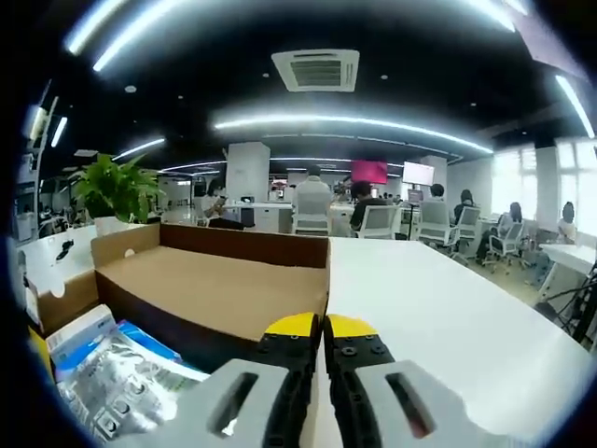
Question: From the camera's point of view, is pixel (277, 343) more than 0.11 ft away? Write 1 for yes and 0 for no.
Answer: 1

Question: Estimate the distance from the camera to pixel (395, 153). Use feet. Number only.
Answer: 14.6

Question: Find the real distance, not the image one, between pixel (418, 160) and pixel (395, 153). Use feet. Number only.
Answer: 2.3

